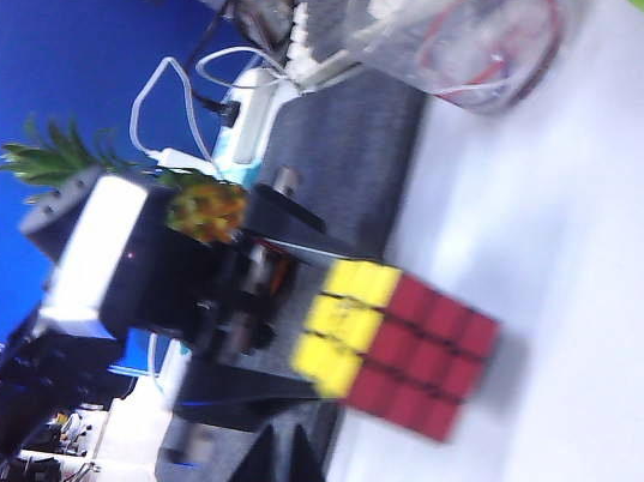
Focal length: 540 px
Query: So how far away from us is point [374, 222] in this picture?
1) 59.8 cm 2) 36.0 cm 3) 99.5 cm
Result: 2
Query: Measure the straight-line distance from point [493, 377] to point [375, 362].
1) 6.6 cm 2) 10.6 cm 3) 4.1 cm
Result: 1
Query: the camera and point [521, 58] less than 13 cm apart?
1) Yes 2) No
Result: 2
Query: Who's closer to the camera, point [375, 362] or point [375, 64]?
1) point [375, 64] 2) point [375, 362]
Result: 2
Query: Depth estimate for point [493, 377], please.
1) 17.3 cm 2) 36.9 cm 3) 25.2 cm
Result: 3
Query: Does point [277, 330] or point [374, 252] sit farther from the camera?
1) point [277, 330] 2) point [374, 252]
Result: 1
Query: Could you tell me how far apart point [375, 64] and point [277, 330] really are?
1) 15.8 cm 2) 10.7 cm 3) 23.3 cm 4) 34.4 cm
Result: 3
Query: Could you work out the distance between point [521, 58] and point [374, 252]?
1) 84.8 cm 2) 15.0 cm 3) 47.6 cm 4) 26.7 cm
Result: 2
